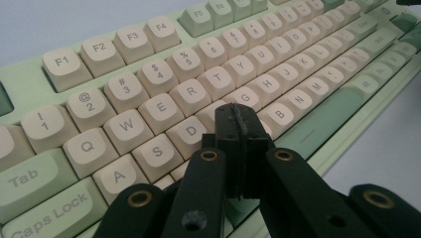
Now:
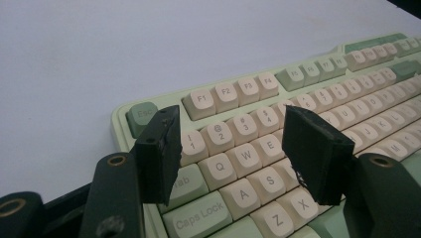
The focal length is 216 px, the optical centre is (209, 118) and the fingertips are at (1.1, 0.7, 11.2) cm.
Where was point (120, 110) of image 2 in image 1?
out of view
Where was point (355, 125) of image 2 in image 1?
[275, 67]
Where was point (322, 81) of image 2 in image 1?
[239, 20]
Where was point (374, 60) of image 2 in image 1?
out of view
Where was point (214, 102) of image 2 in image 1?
[85, 64]
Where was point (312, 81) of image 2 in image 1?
[225, 21]
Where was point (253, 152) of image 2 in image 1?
[136, 119]
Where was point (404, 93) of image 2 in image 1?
[331, 23]
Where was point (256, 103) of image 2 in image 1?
[150, 57]
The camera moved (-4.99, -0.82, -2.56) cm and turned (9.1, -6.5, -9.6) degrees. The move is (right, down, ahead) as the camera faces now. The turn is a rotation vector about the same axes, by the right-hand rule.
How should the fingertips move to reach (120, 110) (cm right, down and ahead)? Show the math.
In image 1: out of view, so can't triangulate
Estimated depth ≈ 13.5 cm
Right of the camera = (x - centre x) · depth / focal length = (120 - 209) · 13.5 / 216 = -5.6 cm
Down from the camera = (y - centre y) · depth / focal length = (110 - 118) · 13.5 / 216 = -0.5 cm
Offset = (right, down, depth) - fingertips = (-5.6, -0.5, 13.5) - (1.1, 0.7, 11.2) = (-6.7, -1.2, 2.3) cm
Would the fingertips close on that exact spot? no
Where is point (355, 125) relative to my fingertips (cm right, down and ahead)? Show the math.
In image 1: (275, 67)
Lens distortion: small
Corrected for the turn = (275, 67) rotated by (-9.1, 6.5, 9.6) degrees = (306, 115)
Parallax in x = 306 - 355 = -49 px
Pixels from centre = 306 - 209 = 97 px
Depth = (focal length · move right - pixels from centre · move ahead) / parallax = (216 · (-4.99) - 97 · (-2.56)) / (-49) = (-1077.84 - (-248.32)) / (-49) = -829.52 / (-49) = 16.9 cm
Right of the camera ≈ 11.6 cm
Down from the camera ≈ 0.6 cm
Offset = (right, down, depth) - fingertips = (11.6, 0.6, 16.9) - (1.1, 0.7, 11.2) = (10.5, -0.1, 5.7) cm
Would the fingertips close on that exact spot? no
